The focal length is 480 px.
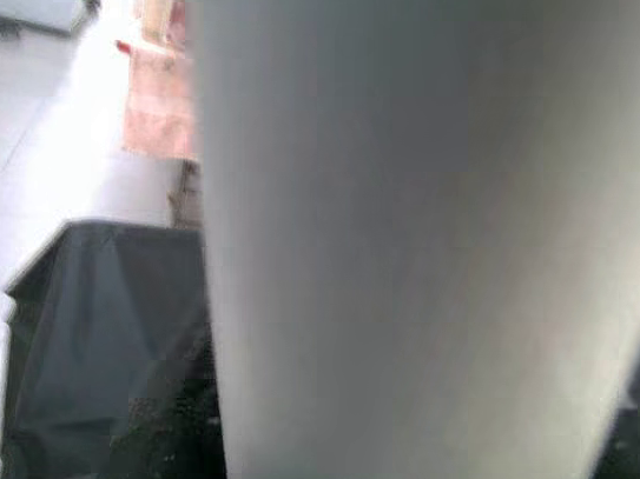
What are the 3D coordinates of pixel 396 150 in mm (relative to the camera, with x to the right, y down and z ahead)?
(7, -8, 44)

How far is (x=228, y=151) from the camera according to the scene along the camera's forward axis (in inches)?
2.05

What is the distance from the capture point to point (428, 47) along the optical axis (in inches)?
1.59

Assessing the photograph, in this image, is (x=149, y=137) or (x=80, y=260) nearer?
(x=80, y=260)

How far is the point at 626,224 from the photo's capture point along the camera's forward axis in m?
0.048

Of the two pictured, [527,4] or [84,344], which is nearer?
[527,4]

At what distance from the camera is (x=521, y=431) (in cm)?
5.8

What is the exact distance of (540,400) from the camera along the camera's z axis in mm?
56

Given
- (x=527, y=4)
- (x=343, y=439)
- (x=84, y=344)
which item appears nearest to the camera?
(x=527, y=4)

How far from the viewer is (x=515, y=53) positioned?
1.58 inches

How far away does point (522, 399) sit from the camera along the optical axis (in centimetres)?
5.5

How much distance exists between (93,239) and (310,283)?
38.8 centimetres

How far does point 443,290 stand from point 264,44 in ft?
0.098

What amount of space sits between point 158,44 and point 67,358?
2.397ft

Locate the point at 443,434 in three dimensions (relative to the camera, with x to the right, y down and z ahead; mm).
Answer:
(15, 23, 58)

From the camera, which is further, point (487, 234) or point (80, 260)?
point (80, 260)

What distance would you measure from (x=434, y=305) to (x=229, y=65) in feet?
0.106

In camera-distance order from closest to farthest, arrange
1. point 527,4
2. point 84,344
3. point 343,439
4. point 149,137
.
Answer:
point 527,4 < point 343,439 < point 84,344 < point 149,137

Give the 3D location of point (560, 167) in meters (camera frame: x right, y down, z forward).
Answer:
(0.022, -0.007, 0.043)

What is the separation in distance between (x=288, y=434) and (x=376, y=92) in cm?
4.4

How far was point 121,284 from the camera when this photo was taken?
1.203ft

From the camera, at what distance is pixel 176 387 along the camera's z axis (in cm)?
6.8
